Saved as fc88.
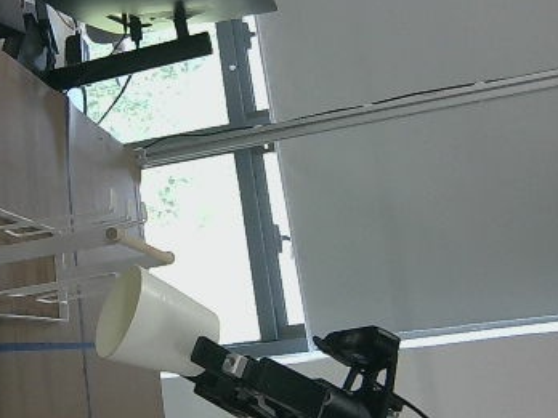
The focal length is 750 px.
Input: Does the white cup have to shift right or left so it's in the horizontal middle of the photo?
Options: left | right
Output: right
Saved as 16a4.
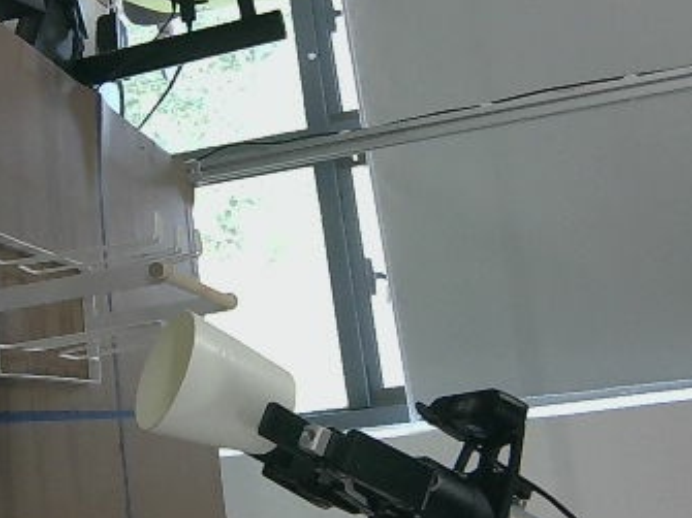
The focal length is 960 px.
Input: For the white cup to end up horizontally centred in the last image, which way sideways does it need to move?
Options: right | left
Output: right
